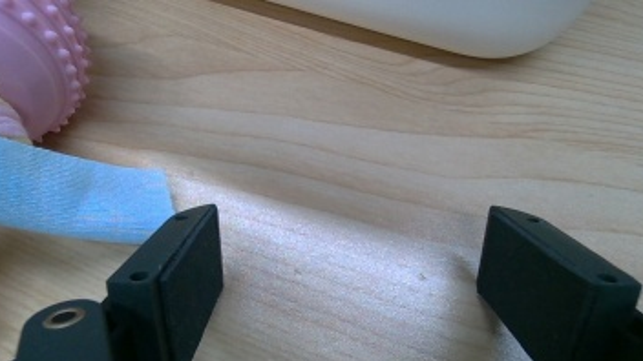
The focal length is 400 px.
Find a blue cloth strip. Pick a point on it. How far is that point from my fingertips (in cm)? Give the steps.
Where the fingertips would meet: at (350, 241), depth ≈ 11.2 cm
Blue cloth strip: at (52, 195), depth ≈ 9.3 cm
Ahead = object depth − fingertip depth = 9.3 − 11.2 = -1.9 cm
Right of the fingertips ≈ -7.2 cm
Down from the fingertips ≈ -1.2 cm
Distance = √(ahead² + right² + down²) = √((-1.9)² + (-7.2)² + (-1.2)²) = 7.5 cm
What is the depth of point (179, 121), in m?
0.130
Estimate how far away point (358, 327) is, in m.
0.098
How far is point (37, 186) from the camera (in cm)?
9.2
